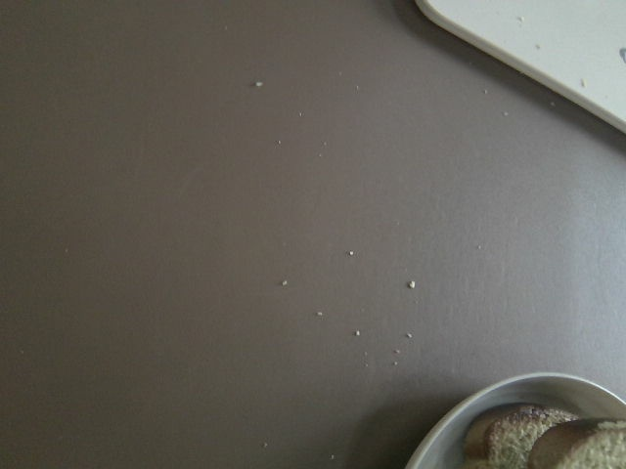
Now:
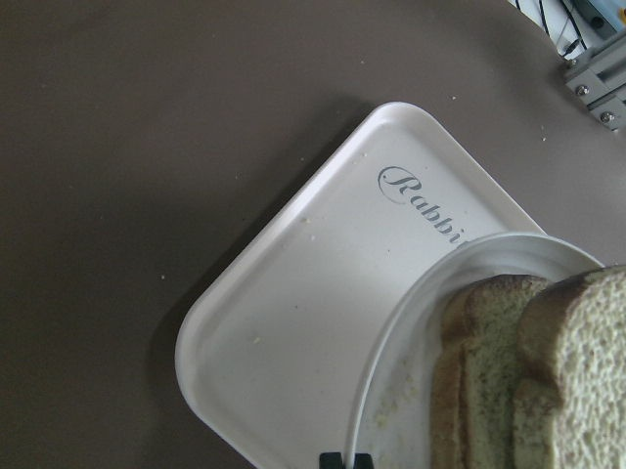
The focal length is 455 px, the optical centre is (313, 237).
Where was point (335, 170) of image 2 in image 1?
out of view
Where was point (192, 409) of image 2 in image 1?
out of view
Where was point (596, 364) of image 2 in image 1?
out of view
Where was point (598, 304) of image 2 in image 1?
moved
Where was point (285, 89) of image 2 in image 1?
out of view
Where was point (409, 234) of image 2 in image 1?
out of view
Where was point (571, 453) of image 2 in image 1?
out of view
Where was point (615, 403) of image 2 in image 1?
out of view
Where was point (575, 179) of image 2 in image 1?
out of view
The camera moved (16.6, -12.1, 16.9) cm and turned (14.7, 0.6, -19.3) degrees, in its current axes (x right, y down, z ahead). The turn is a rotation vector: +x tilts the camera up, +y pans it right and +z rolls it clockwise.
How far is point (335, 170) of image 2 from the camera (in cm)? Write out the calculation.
Same point in image 1: out of view, so can't triangulate
Depth by eye ≈ 23.4 cm
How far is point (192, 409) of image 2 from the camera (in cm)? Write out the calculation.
Same point in image 1: out of view, so can't triangulate
Depth by eye ≈ 17.2 cm
